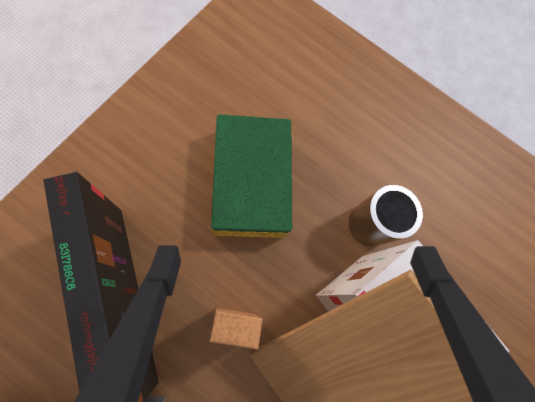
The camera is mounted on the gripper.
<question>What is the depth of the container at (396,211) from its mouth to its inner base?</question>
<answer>5 centimeters</answer>
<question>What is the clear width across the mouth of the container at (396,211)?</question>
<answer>3 centimeters</answer>
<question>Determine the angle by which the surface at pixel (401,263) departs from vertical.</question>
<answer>90 deg</answer>
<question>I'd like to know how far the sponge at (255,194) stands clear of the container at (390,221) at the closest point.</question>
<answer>5 centimeters</answer>
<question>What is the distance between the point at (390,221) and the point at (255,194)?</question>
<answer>12 centimeters</answer>
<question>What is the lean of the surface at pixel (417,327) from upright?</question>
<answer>36 deg</answer>
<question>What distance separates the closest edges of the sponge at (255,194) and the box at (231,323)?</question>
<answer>5 centimeters</answer>
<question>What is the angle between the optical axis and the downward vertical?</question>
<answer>17 deg</answer>
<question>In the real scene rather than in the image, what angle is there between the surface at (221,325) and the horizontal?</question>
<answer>0 deg</answer>
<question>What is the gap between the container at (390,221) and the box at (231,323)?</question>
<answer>10 centimeters</answer>
